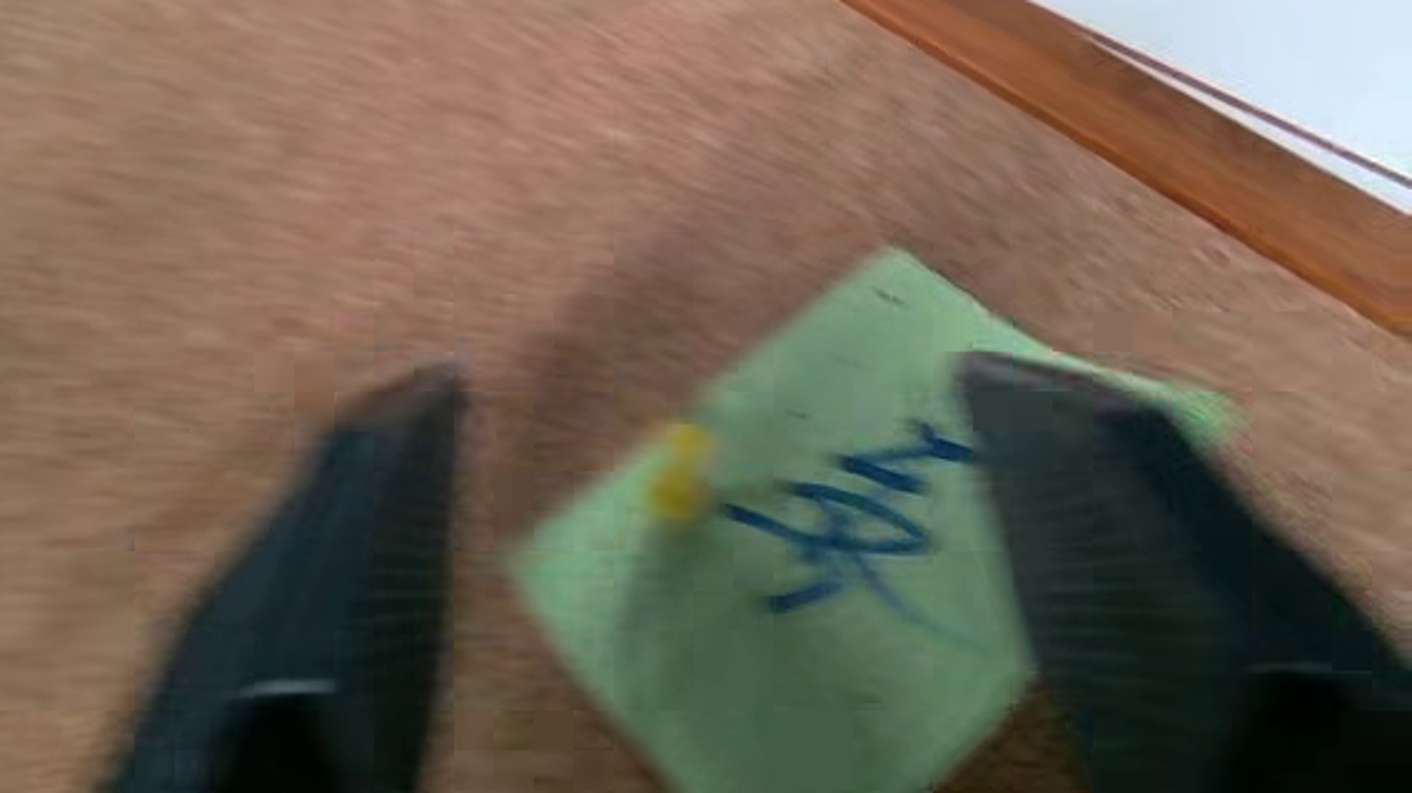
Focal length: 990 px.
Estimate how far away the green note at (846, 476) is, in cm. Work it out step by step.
Actual span ≈ 5.0 cm
Opposite edges: (745, 356), (1027, 690)
Span in the image = √((1027 − 745)² + (690 − 356)²) = 437 px
Distance from the camera = focal length × actual span / span in the image = 990 × 5.0 / 437 = 11.3 cm
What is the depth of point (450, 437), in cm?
9.7
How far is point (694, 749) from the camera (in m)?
0.103
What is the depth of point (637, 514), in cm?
11.7
